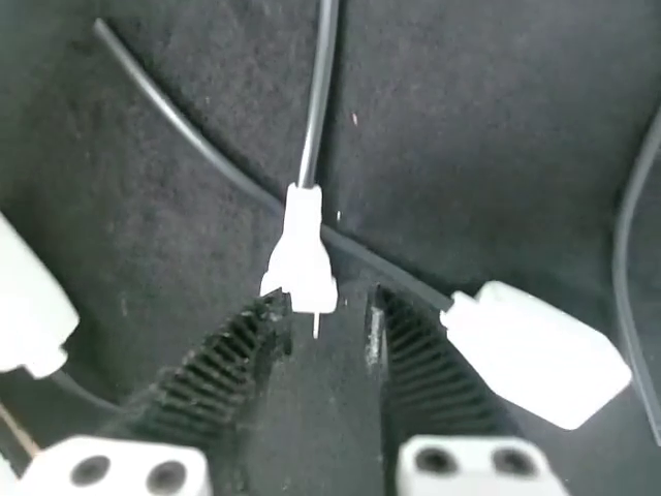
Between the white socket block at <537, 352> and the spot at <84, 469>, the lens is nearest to the spot at <84, 469>.
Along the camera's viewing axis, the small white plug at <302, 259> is 5.6 inches out.
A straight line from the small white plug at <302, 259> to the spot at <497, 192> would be 2.4 inches long.
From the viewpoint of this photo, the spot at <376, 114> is 5.1 inches away.
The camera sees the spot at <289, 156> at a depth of 5.3 inches.
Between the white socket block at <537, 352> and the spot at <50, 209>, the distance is 6.1 inches.
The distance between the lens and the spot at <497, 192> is 5.4 inches.
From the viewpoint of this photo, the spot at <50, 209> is 5.8 inches away.
